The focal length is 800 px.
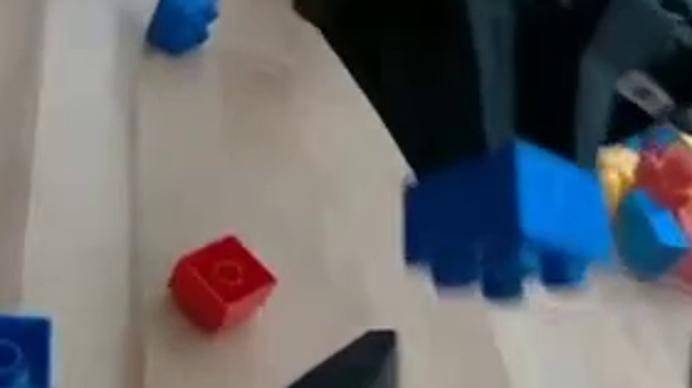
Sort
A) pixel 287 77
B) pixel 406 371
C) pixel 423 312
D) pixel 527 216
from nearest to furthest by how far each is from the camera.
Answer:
pixel 527 216 < pixel 406 371 < pixel 423 312 < pixel 287 77

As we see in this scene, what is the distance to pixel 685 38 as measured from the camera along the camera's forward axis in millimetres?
220

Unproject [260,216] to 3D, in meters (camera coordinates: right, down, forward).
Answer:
(-0.042, 0.012, 0.425)

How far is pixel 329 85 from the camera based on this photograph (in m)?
0.537

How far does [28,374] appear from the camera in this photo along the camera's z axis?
0.993 ft

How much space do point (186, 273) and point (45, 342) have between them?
67mm

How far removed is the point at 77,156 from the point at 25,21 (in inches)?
3.97

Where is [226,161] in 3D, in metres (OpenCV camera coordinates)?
(-0.061, -0.017, 0.443)

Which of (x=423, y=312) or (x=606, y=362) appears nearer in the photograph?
(x=423, y=312)

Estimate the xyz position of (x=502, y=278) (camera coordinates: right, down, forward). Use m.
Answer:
(0.031, 0.017, 0.155)

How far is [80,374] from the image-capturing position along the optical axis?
324 mm

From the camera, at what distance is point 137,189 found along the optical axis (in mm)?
403

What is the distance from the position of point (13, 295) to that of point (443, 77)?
231 mm

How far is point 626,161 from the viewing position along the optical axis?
0.571m

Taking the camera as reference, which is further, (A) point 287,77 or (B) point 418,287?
(A) point 287,77

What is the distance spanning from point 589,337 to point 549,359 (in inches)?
1.73

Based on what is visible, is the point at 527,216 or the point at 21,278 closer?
the point at 527,216

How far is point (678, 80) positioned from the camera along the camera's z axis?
0.235 meters

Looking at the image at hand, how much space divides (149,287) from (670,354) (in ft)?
1.072

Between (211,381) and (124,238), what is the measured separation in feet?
0.264

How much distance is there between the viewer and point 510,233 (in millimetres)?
148

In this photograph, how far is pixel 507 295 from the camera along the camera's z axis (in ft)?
0.520

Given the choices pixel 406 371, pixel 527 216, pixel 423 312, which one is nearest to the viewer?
pixel 527 216
